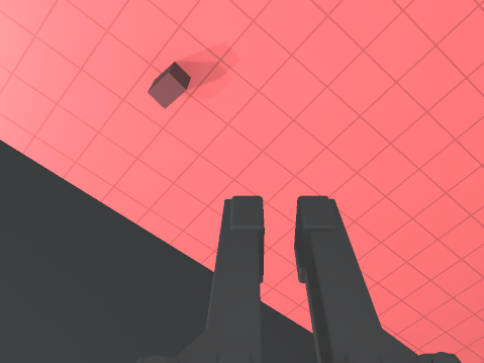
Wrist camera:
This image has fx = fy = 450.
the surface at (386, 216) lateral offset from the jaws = 12.8 centimetres to the right
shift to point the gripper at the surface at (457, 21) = 15.6 centimetres to the right, 0.4 centimetres up
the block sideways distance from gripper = 7.0 centimetres to the left
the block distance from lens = 35.0 centimetres
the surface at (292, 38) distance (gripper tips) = 25.3 centimetres
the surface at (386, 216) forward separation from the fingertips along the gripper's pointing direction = 24.9 centimetres
